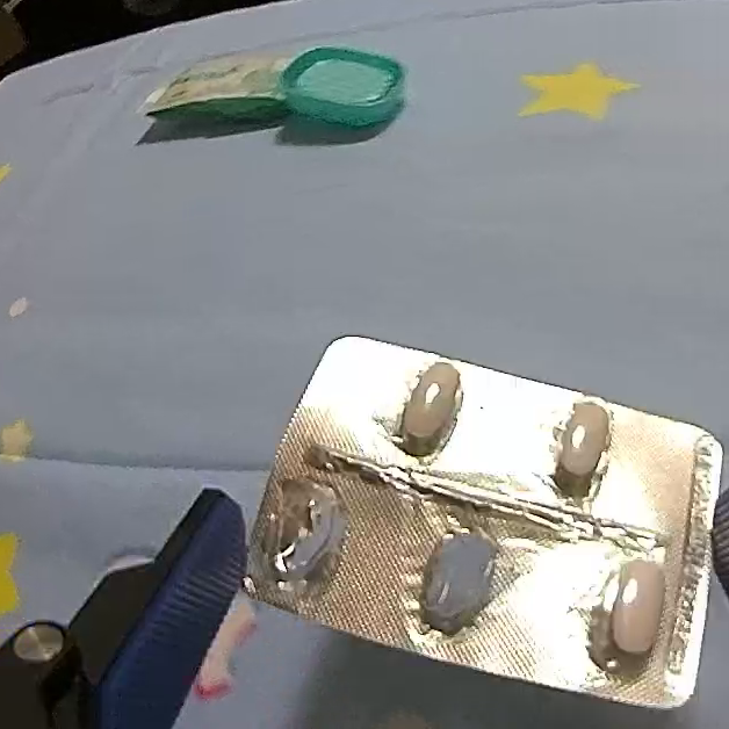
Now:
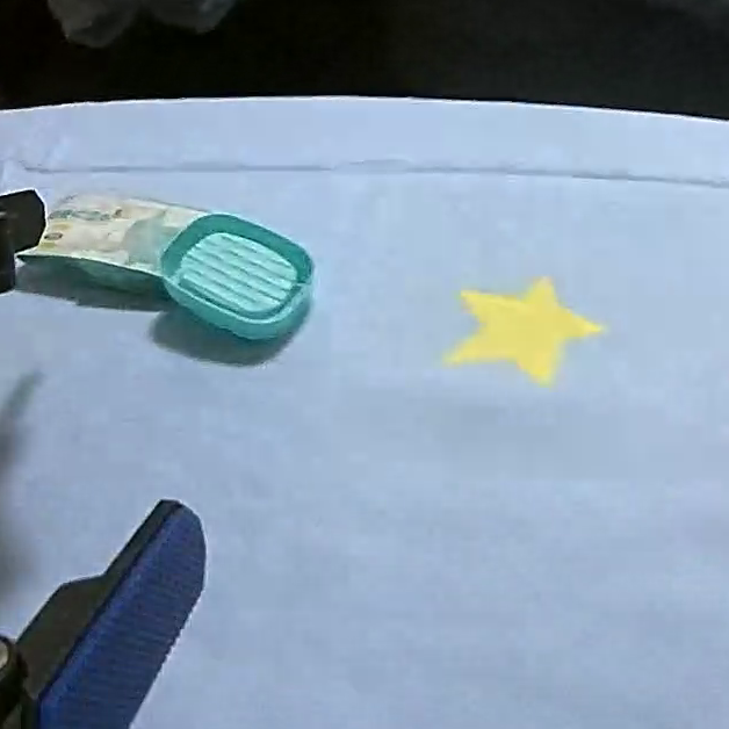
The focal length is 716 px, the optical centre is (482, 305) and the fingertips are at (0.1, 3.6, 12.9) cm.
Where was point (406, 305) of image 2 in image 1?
[478, 90]
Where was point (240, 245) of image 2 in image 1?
[343, 65]
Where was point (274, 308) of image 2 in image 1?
[377, 98]
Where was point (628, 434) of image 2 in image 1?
[666, 143]
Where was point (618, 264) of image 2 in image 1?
[644, 48]
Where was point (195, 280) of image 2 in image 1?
[311, 91]
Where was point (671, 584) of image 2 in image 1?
[714, 222]
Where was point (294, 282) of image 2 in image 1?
[390, 81]
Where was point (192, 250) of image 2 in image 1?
[304, 73]
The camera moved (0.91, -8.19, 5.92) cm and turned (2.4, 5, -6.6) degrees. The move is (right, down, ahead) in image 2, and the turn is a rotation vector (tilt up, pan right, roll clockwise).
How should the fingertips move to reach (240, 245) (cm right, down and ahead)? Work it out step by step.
Same point in image 1: (343, 65)
Lens distortion: too large to triangulate
Estimated depth: about 24.5 cm
Right of the camera: about -8.6 cm
Down from the camera: about -2.2 cm
Offset = (right, down, depth) - fingertips = (-8.6, -2.2, 24.5) - (0.1, 3.6, 12.9) = (-8.7, -5.8, 11.6) cm
Between the fingers? no
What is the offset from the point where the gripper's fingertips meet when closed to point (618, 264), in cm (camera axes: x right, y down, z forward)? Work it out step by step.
Same point in image 1: (644, 48)
Lens distortion: too large to triangulate
Estimated depth: about 25.9 cm
Right of the camera = (x - centre x) * depth / focal length = (618 - 482) * 25.9 / 716 = 4.9 cm
Down from the camera = (y - centre y) * depth / focal length = (264 - 305) * 25.9 / 716 = -1.5 cm
Offset = (right, down, depth) - fingertips = (4.9, -1.5, 25.9) - (0.1, 3.6, 12.9) = (4.8, -5.1, 13.0) cm
Between the fingers? no
